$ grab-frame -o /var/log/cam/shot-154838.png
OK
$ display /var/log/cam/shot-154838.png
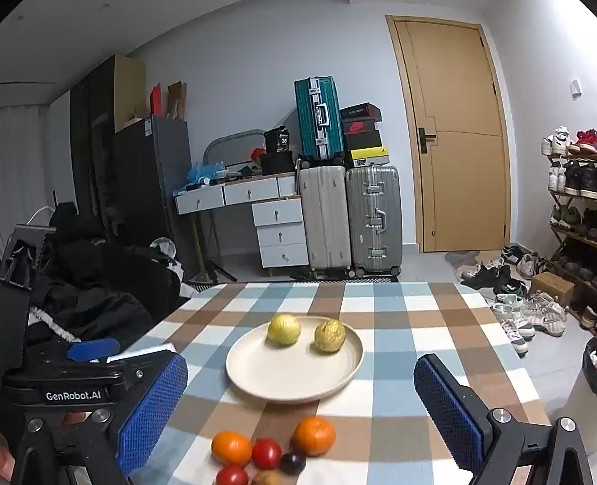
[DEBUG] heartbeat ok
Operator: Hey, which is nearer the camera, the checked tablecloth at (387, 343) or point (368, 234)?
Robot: The checked tablecloth at (387, 343).
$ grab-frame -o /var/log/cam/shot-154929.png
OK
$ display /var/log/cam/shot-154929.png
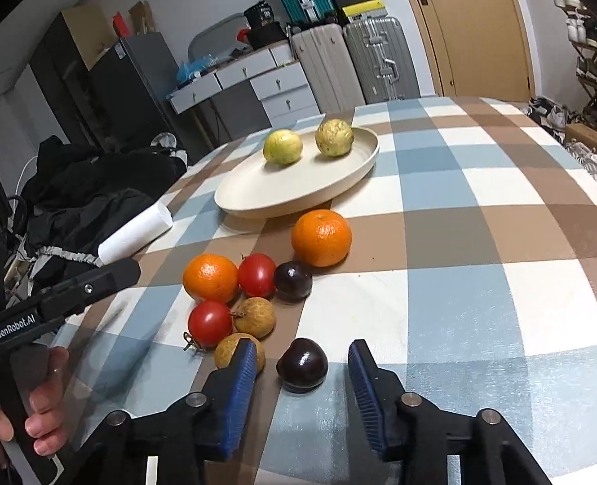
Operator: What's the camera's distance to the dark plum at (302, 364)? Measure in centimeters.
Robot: Approximately 12.3 centimeters.
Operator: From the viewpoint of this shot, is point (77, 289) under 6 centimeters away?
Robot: No.
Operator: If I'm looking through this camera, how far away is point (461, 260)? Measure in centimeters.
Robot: Approximately 15.5 centimeters.
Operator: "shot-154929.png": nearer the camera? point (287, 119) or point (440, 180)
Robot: Point (440, 180).
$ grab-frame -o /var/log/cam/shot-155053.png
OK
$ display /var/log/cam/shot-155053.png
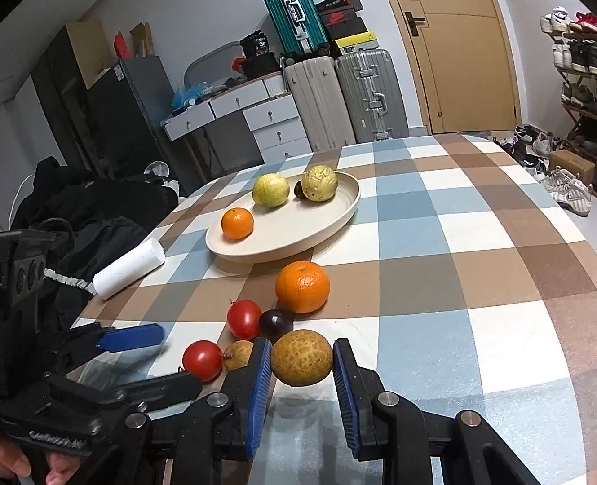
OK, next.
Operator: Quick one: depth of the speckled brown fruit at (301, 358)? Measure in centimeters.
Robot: Approximately 10.7 centimeters.
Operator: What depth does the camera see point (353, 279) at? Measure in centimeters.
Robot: Approximately 22.6 centimeters.
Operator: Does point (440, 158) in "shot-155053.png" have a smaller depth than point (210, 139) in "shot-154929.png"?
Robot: Yes.
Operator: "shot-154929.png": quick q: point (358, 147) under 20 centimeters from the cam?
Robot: No.
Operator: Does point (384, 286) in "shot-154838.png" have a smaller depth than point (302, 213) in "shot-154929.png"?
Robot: No.
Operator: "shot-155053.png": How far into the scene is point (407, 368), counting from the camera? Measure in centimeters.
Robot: Approximately 14.4 centimeters.
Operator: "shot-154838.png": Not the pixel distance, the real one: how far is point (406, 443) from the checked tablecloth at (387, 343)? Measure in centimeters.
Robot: Approximately 19.4 centimeters.
